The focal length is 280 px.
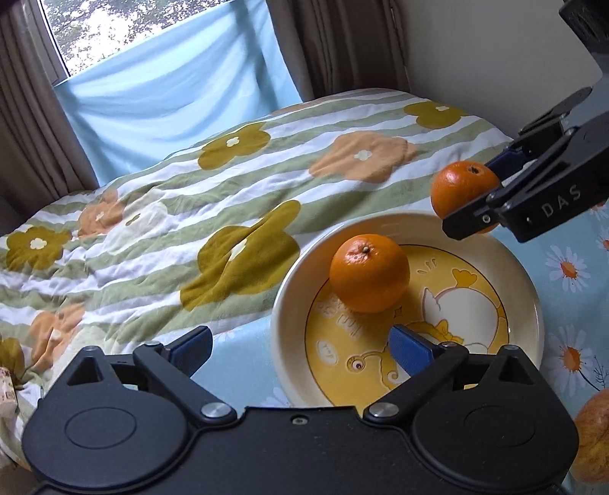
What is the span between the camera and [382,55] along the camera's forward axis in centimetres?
106.6

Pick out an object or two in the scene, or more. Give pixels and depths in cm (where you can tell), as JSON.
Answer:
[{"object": "striped flower quilt", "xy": [190, 213], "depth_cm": 73.8}, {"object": "daisy cloth", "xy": [579, 297]}, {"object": "cream plate", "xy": [293, 305], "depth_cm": 21.7}, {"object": "held orange", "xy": [463, 187], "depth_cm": 15.6}]

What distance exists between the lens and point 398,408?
6.1cm

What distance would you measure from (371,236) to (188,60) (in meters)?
1.351

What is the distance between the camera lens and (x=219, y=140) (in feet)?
3.147

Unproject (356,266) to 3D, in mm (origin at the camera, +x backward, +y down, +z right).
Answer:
(-194, 2, 39)

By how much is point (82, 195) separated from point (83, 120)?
1.303ft

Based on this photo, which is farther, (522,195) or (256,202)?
(256,202)

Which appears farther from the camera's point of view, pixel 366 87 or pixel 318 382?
pixel 366 87

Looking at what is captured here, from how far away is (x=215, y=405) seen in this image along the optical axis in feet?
0.208

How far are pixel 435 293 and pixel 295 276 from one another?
0.115 meters

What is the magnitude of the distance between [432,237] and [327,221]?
0.341 metres

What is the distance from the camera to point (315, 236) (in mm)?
549

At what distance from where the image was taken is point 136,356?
8.4 cm

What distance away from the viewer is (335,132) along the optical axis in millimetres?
819

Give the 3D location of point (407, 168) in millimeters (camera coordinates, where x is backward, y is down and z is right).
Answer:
(-628, -233, 262)

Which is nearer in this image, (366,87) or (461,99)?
(461,99)

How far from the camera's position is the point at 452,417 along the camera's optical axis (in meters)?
0.054
